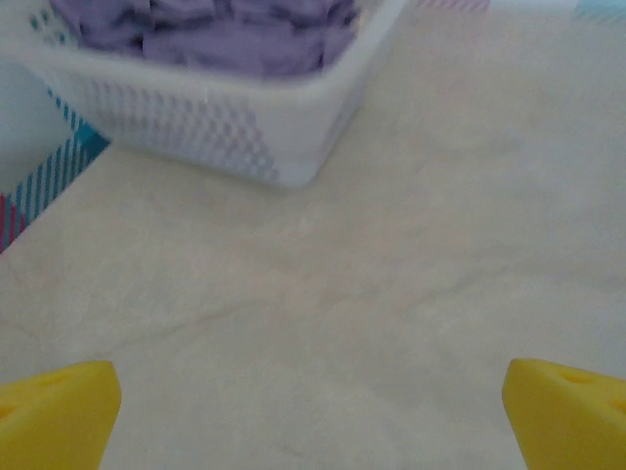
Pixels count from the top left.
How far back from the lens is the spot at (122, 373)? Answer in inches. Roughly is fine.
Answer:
8 in
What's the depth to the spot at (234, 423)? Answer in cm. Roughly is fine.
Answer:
19 cm
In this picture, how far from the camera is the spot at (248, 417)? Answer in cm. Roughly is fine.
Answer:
19 cm
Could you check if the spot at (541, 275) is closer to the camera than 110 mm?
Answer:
No
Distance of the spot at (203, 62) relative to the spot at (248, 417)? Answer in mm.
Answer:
248 mm
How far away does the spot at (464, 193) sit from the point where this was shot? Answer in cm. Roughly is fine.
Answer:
26 cm
